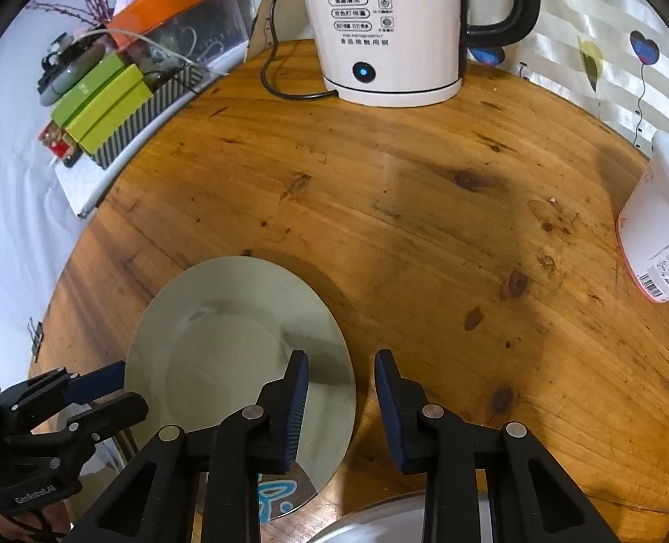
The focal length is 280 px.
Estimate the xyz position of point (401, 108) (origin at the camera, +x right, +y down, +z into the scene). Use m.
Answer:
(0.058, -0.147, 0.214)

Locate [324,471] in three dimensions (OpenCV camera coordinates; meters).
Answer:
(-0.005, 0.088, 0.100)

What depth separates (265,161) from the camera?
21.0 centimetres

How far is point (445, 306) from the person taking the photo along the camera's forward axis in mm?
140

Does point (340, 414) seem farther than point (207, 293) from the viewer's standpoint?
No

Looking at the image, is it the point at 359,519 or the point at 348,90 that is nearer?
the point at 359,519

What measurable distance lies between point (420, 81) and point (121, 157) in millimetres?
421

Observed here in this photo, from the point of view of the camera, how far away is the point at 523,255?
0.467 feet

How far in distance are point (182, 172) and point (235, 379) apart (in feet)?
0.675

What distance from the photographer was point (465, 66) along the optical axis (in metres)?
0.194

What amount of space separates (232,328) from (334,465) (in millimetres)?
92

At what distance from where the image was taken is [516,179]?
0.165 metres

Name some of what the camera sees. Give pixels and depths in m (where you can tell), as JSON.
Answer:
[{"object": "white carton", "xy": [666, 246]}, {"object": "white electric kettle", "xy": [389, 37]}, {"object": "round wooden table", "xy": [430, 205], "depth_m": 0.167}]

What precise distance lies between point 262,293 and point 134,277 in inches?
5.50

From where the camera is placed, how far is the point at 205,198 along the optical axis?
20.8cm

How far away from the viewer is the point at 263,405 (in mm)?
80

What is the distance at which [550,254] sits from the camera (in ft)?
0.456

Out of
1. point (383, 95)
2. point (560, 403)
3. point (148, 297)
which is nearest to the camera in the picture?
point (560, 403)
